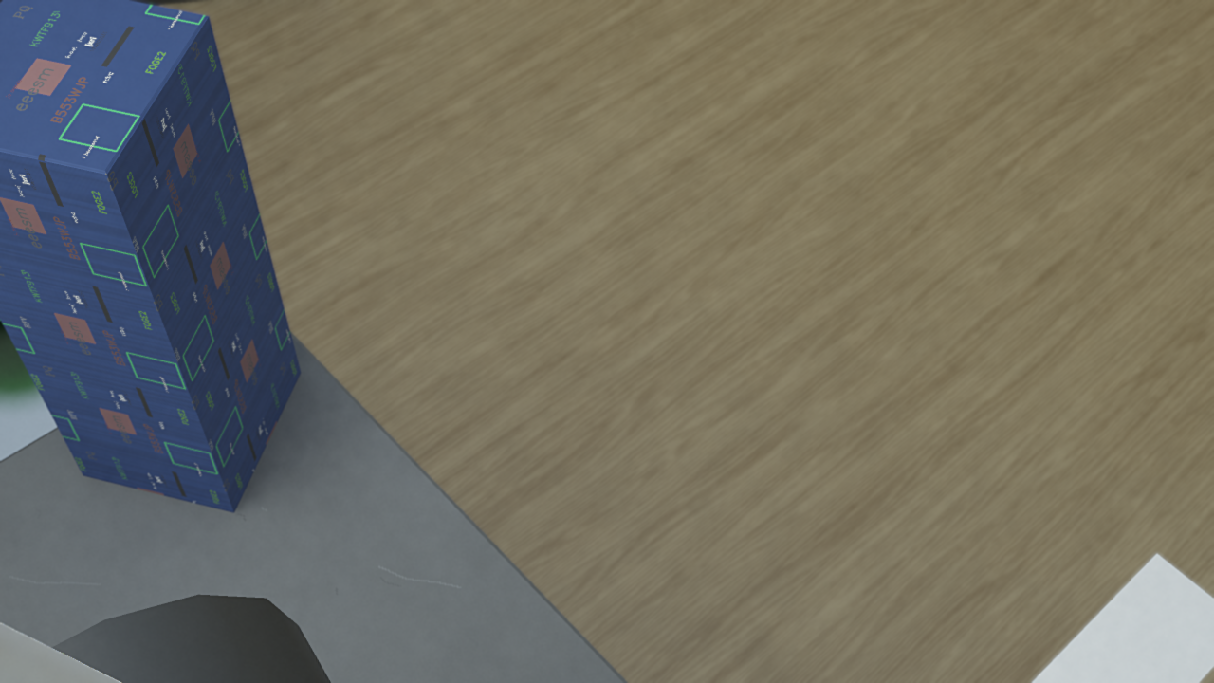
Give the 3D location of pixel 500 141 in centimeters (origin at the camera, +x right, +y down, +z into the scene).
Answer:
(-14.6, -27.3, 191.9)

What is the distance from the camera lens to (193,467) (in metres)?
0.53

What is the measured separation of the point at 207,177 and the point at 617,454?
1.18m

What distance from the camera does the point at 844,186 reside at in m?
1.89

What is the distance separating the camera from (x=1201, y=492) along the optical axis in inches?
63.62

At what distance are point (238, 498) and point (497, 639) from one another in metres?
0.12

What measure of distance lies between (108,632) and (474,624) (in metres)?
0.24

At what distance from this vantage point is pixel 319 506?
56.0 centimetres

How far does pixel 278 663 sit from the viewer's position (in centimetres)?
32.4

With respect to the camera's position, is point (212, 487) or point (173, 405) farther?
point (212, 487)

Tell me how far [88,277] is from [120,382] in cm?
6.1

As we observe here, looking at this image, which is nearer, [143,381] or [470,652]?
[143,381]

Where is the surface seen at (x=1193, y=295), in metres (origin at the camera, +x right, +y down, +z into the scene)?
(0.749, -0.059, 1.790)

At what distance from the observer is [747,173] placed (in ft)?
6.22

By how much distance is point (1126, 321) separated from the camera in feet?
5.78

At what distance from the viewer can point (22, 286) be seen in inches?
18.09

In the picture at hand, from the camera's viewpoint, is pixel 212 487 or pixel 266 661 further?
pixel 212 487
